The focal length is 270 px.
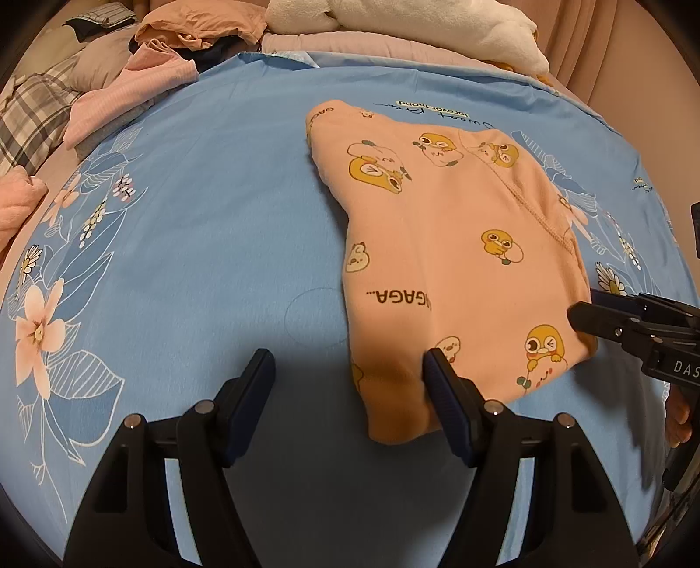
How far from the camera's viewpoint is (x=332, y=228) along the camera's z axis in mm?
161

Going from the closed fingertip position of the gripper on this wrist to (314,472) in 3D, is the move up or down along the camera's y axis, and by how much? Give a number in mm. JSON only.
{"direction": "down", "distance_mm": 43}

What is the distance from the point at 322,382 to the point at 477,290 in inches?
3.48

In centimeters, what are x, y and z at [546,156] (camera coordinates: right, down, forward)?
(28.4, -18.9, 28.2)

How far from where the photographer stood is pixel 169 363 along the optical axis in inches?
4.31

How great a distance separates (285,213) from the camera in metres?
0.166

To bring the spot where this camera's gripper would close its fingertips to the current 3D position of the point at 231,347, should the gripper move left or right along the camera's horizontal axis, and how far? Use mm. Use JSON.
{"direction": "left", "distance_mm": 58}

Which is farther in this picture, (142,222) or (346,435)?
(142,222)

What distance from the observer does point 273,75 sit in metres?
0.303

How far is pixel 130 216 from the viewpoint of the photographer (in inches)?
6.29

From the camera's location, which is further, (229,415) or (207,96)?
(207,96)

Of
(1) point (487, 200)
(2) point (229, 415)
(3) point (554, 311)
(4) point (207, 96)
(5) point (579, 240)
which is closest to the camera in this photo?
(2) point (229, 415)

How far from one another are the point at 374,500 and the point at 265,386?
0.225 ft

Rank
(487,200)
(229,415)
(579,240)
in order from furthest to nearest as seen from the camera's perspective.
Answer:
(579,240) → (487,200) → (229,415)

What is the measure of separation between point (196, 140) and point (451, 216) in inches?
10.30

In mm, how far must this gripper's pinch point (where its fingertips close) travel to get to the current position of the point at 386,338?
33

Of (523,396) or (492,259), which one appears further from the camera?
(492,259)

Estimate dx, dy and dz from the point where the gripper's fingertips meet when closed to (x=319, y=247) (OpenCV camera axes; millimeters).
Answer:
(-18, -57, 23)

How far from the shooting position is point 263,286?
0.137 meters

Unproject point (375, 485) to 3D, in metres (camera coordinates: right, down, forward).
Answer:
(0.010, 0.085, 0.091)

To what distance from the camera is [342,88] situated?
296mm

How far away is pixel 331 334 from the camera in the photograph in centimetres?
12.7

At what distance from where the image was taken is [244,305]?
13.1 centimetres

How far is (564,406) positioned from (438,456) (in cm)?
8.8

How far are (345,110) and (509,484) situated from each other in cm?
22.9

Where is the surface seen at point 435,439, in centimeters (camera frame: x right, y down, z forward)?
(3.8, 6.9, 10.3)

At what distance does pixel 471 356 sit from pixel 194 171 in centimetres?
24.6
